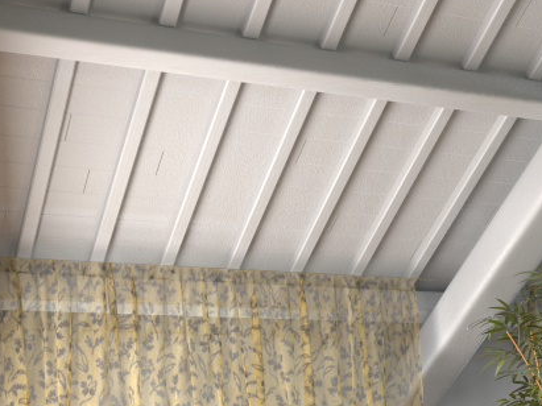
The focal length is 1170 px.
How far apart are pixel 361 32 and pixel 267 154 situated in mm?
1007

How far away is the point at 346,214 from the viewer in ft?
24.4

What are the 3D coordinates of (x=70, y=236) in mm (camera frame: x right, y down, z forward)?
(-1176, 208, 7178)

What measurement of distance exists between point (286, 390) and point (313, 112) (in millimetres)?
6036

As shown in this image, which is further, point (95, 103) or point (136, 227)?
point (136, 227)

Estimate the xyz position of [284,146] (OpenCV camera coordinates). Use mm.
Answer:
(80, -317, 6789)

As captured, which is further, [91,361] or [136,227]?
[91,361]

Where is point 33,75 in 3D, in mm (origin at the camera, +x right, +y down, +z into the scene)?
(-1177, -629, 6194)

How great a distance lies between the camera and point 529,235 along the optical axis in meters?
6.97

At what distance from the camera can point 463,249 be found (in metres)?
7.96

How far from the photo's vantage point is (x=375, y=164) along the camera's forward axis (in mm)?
7128

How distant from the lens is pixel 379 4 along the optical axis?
6.18 meters

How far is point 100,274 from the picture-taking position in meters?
14.3

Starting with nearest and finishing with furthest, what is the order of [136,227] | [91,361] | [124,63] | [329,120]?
[124,63]
[329,120]
[136,227]
[91,361]

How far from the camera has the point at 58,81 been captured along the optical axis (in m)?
6.16

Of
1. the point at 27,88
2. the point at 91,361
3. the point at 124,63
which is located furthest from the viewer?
the point at 91,361

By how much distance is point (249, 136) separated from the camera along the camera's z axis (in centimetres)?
677

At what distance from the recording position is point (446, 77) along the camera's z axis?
6435 millimetres

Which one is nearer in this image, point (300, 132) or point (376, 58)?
point (376, 58)

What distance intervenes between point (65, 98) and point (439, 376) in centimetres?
334

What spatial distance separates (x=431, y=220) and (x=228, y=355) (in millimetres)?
6450

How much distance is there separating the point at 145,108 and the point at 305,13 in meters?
0.99

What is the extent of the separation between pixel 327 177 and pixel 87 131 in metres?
1.46
